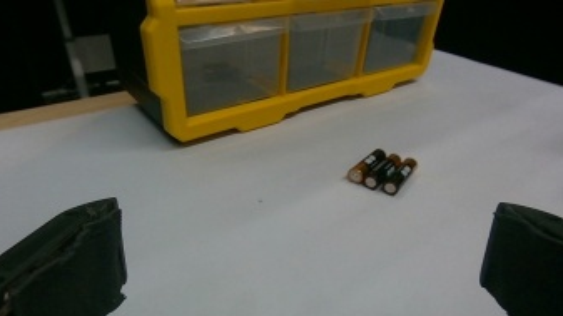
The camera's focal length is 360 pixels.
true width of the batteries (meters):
0.042
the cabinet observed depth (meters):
0.379
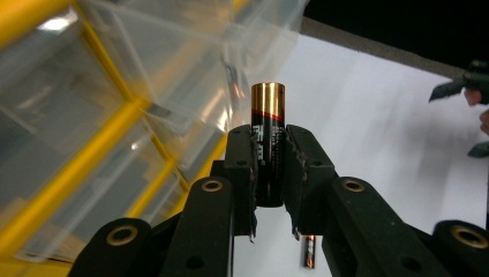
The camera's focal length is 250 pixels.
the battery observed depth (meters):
0.091
